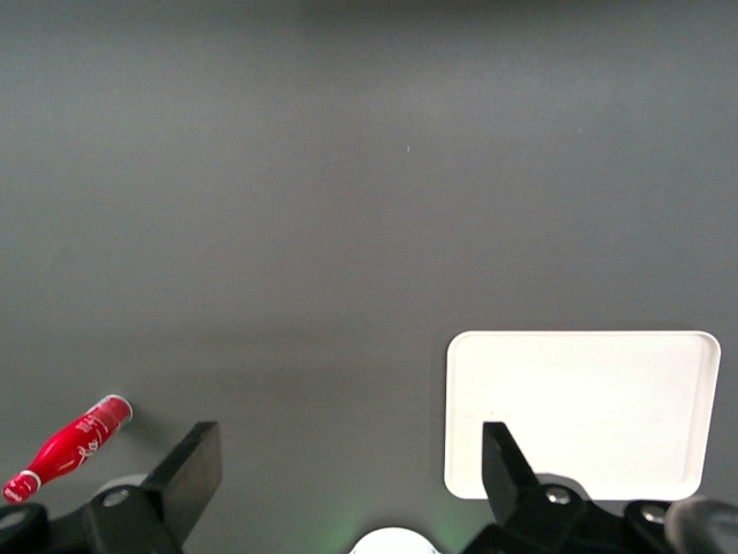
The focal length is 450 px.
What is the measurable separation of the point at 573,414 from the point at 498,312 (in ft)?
0.630

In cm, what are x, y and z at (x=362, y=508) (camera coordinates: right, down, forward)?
(-1.8, 35.8, 68.6)

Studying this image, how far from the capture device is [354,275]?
0.612 metres

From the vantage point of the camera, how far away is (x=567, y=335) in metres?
0.617

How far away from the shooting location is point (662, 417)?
63.5 centimetres

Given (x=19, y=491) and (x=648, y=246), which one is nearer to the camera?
(x=19, y=491)

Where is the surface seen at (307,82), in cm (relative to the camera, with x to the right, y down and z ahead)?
(-8.5, -24.9, 56.4)

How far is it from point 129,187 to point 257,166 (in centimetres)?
17.9

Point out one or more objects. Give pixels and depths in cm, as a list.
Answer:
- tray (584,409): 63.7 cm
- bottle (69,448): 55.4 cm

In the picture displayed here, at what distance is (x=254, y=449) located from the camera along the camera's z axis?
2.206 ft

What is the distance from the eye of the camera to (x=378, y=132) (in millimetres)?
573

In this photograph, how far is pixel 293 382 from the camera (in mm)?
647

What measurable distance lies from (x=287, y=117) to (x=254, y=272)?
0.698ft

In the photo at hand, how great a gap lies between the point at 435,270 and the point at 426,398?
0.189 metres

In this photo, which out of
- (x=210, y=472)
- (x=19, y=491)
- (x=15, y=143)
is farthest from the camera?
(x=15, y=143)

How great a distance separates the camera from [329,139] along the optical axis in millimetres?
578

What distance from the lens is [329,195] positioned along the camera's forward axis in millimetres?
592
